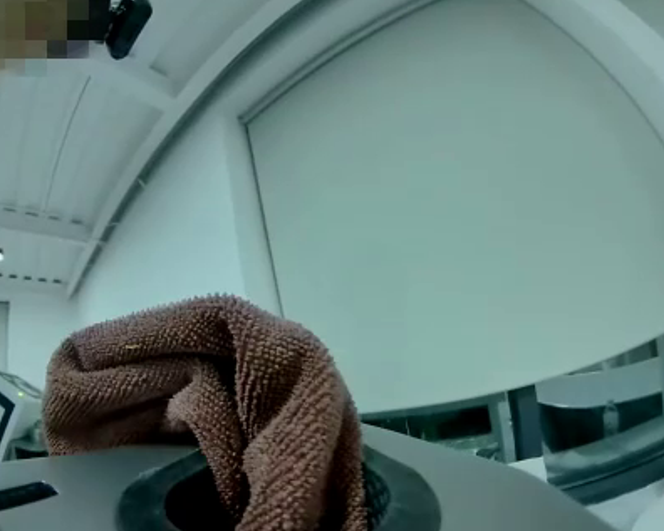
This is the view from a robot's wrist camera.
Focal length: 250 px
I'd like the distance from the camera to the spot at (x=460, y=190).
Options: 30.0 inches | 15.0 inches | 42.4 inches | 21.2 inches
30.0 inches

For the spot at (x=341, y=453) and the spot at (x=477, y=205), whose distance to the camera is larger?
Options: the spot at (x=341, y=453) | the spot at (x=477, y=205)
the spot at (x=477, y=205)

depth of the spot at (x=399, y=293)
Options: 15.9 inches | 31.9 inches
31.9 inches

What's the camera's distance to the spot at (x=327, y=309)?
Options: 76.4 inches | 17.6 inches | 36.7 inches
36.7 inches

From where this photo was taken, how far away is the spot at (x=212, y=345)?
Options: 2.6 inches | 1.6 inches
2.6 inches

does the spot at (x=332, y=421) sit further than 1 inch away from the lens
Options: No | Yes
Yes

